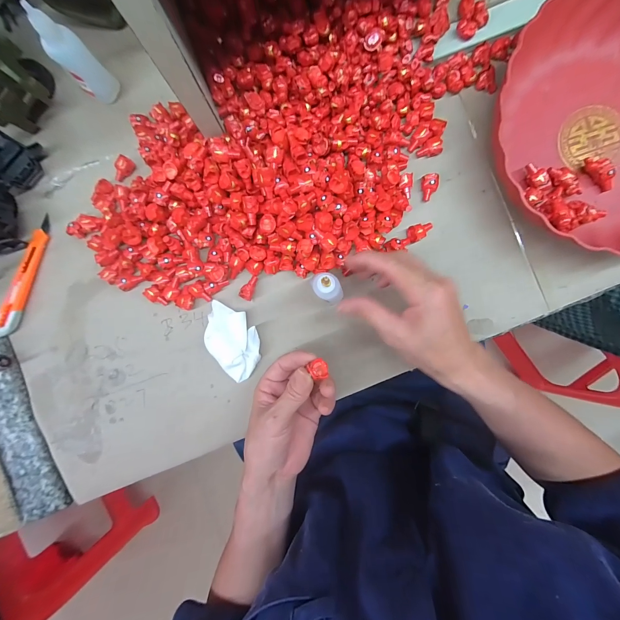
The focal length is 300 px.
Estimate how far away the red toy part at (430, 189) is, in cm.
30.6
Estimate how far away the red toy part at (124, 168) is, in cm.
31.8
